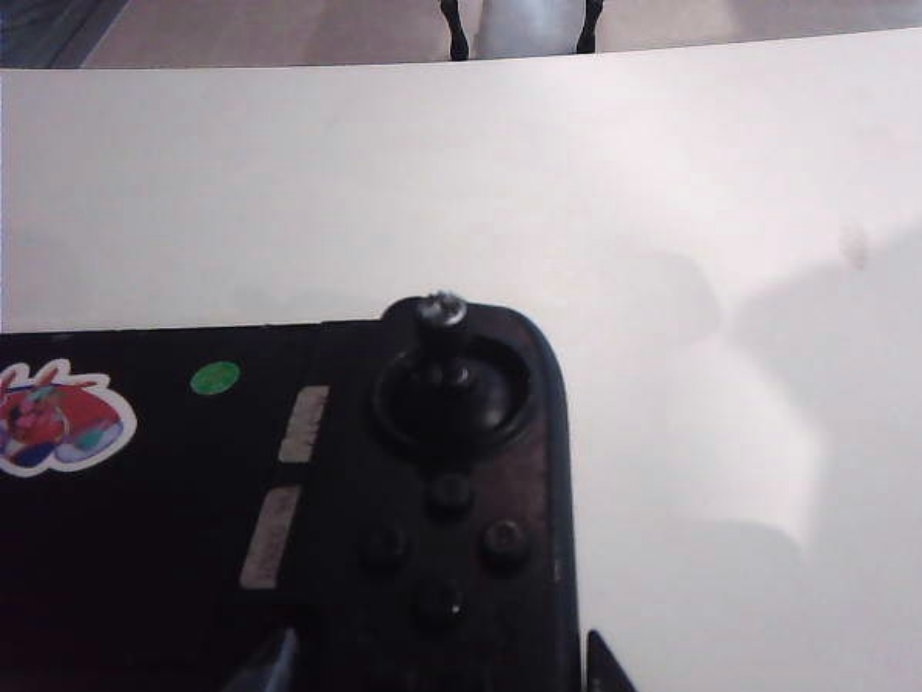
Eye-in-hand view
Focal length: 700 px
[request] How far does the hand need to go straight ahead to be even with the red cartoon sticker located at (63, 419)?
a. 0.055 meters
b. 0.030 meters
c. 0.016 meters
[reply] a.
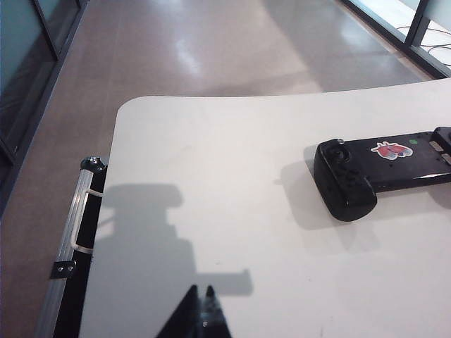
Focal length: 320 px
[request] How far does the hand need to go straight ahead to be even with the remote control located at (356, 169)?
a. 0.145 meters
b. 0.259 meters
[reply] b.
